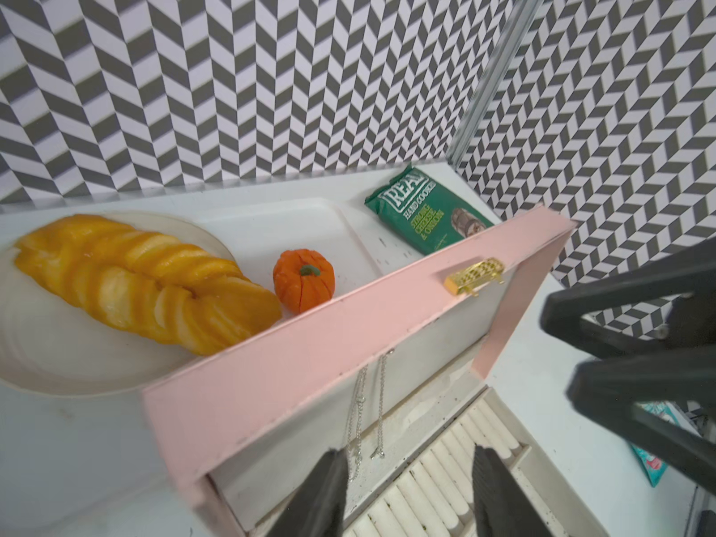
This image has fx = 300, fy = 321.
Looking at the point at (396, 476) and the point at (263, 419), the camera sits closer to the point at (263, 419).
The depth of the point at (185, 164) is 0.443 meters.
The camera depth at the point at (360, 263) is 0.450 meters.
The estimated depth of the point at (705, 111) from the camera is 0.394 meters.
